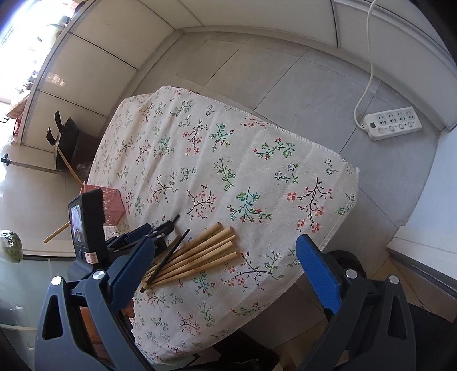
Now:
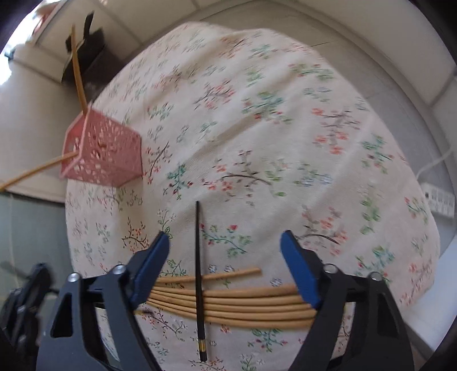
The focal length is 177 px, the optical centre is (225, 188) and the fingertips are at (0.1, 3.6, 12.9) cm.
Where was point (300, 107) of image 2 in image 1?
[177, 137]
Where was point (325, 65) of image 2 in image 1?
[189, 97]
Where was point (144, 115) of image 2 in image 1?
[117, 178]
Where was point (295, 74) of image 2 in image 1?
[174, 116]
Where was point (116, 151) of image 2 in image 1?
[109, 205]
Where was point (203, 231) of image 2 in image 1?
[153, 225]
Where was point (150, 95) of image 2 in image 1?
[116, 164]
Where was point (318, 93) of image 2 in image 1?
[185, 122]
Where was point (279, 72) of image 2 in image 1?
[166, 121]
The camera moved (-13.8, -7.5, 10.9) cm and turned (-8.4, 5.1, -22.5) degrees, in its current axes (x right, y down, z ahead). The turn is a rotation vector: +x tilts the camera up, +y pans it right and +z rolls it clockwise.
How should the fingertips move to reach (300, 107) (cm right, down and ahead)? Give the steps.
Same point in image 1: (177, 137)
Lens distortion: too large to triangulate
Estimated depth ≈ 15.7 cm
Right of the camera ≈ 7.8 cm
Down from the camera ≈ -8.5 cm
From the fingertips = (right, down, depth) − fingertips = (7.8, -8.5, 15.7) − (0.1, 3.6, 12.9) = (7.7, -12.1, 2.8) cm
Between the fingers? no
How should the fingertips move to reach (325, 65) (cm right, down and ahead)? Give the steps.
Same point in image 1: (189, 97)
Lens distortion: too large to triangulate
Estimated depth ≈ 15.2 cm
Right of the camera ≈ 12.5 cm
Down from the camera ≈ -15.4 cm
From the fingertips = (right, down, depth) − fingertips = (12.5, -15.4, 15.2) − (0.1, 3.6, 12.9) = (12.4, -19.0, 2.3) cm
Between the fingers? no
